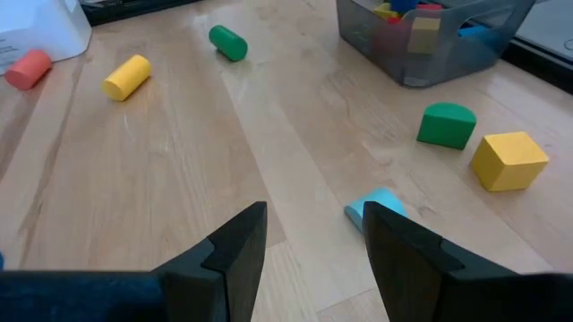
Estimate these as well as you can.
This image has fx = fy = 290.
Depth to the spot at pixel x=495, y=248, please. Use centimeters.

18.4

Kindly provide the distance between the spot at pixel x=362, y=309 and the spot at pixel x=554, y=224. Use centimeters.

14.3

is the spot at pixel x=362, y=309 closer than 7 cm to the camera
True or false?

False.

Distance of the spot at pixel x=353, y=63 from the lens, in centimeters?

35.6

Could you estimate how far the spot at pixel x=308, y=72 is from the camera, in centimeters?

35.1

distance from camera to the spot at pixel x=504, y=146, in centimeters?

20.2

